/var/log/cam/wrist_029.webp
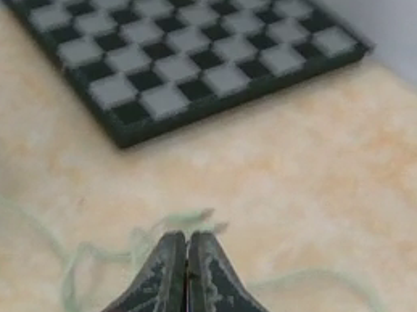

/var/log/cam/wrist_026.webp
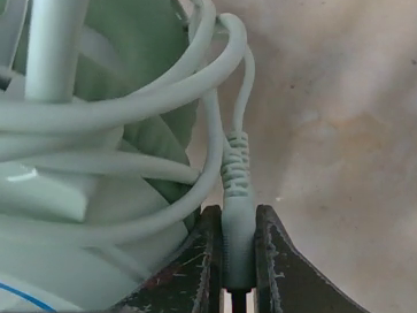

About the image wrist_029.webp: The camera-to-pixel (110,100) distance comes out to 65.8 cm.
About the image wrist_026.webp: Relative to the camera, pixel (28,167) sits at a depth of 8.7 cm.
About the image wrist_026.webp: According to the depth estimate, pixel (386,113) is 17.0 cm from the camera.
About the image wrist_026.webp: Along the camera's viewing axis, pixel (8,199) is 9.0 cm out.
